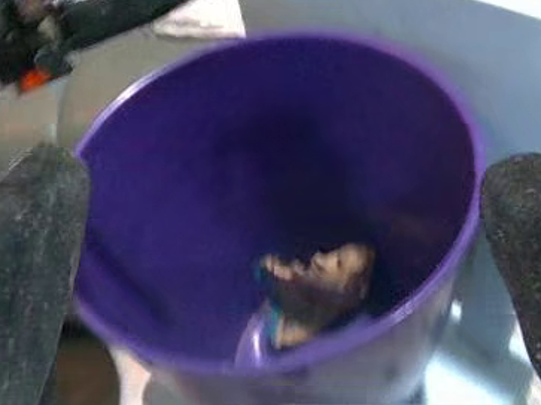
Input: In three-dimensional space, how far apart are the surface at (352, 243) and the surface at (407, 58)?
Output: 24.1 cm
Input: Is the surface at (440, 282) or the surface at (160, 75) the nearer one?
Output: the surface at (440, 282)
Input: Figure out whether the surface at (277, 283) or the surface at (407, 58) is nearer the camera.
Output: the surface at (407, 58)
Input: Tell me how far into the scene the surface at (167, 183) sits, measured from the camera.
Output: 52.1 cm
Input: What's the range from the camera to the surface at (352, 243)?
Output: 61.6 cm
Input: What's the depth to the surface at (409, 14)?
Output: 42.1 cm
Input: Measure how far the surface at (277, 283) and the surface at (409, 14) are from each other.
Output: 29.6 cm
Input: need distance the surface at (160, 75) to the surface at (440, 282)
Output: 27.4 cm
